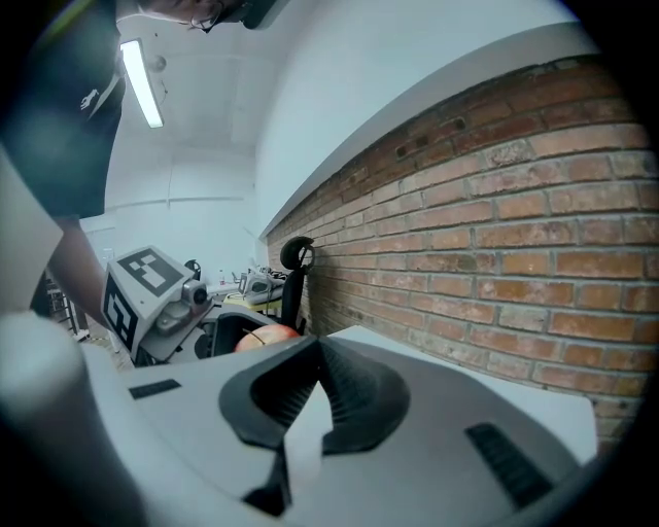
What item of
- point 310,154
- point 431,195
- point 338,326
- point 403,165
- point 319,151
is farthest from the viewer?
point 338,326

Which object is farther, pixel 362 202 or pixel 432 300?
pixel 362 202

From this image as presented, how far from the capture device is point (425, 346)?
14.97 inches

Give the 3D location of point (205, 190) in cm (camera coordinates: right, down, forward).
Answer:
(-175.9, -105.8, 185.5)

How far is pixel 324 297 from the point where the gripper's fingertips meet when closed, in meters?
0.773

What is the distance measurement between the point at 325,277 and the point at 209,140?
9.758ft

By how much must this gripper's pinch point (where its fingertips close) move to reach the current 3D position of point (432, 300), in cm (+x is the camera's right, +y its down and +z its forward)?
(29.8, 4.8, 26.0)

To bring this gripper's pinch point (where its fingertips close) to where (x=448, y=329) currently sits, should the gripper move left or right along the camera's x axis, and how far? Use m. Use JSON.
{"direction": "right", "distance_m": 0.328}

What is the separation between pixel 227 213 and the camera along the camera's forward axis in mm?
2032

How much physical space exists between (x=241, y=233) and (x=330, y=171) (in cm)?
198.7

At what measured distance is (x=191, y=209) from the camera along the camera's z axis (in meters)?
1.755

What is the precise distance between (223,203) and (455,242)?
2614 millimetres

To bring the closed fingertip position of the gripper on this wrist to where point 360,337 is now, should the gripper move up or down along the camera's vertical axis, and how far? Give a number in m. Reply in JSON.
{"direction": "down", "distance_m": 0.221}

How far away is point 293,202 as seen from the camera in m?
0.953

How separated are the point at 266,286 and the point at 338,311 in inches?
22.48

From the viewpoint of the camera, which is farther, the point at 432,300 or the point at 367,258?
the point at 367,258

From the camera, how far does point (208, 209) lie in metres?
1.889

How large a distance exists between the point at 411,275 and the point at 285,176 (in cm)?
90.9

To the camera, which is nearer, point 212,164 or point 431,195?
point 431,195

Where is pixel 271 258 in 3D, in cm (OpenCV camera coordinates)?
(-73.8, -5.1, 208.8)

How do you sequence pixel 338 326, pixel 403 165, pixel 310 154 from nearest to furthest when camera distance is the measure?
pixel 403 165, pixel 310 154, pixel 338 326

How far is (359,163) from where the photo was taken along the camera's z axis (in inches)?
21.40

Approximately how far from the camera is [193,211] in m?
1.773

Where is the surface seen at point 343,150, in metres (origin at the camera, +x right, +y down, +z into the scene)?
(0.064, -0.385, 0.469)

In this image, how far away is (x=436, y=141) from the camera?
0.297 meters

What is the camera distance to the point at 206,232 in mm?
1879

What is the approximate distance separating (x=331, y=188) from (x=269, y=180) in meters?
0.898
